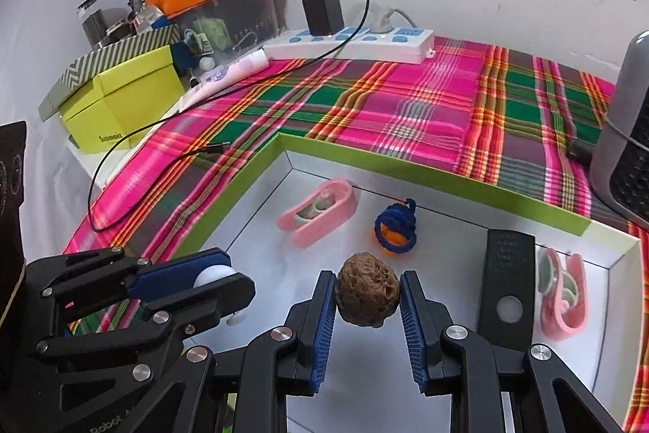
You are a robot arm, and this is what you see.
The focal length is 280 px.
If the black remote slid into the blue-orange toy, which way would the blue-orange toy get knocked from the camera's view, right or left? Left.
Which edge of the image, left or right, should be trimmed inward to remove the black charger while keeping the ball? Right.
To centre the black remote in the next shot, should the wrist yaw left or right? Right.
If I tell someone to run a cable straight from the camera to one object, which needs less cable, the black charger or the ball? The ball.
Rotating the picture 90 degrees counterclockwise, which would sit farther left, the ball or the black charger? The black charger.
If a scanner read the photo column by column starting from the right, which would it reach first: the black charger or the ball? The black charger.
